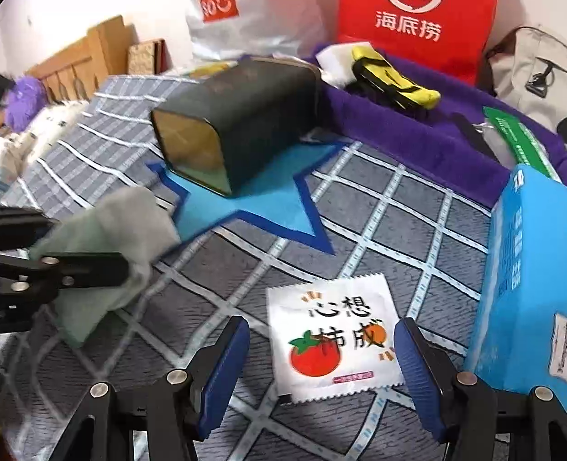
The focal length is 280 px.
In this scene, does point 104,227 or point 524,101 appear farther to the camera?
point 524,101

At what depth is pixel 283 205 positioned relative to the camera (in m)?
0.185

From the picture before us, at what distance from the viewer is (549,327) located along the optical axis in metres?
0.064

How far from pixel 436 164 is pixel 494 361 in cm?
15.8

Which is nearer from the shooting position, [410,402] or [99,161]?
[410,402]

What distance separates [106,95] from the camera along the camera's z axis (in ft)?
1.196

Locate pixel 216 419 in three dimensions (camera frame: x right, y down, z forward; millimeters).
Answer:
(-22, 55, 69)

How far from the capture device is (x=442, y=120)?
0.261 m

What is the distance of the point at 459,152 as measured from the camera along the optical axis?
0.563 feet

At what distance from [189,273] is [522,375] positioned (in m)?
0.164

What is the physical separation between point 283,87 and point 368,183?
95 millimetres

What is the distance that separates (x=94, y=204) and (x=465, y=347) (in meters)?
0.279

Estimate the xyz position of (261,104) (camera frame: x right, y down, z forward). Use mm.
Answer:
(-17, -83, 173)

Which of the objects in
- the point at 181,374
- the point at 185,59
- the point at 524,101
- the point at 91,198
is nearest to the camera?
the point at 181,374

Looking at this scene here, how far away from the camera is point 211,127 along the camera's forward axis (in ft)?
0.501

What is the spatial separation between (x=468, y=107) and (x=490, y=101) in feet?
0.112

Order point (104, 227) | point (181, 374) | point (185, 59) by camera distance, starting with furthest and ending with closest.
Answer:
point (185, 59)
point (104, 227)
point (181, 374)

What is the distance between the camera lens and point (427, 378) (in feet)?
0.222

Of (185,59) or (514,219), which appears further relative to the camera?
(185,59)

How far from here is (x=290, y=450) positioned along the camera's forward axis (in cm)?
9.3

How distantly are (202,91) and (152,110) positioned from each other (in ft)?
0.129

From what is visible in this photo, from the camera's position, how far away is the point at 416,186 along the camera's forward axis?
194 mm

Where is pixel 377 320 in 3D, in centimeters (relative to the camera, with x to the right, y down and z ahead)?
(4.7, 4.5, 13.0)
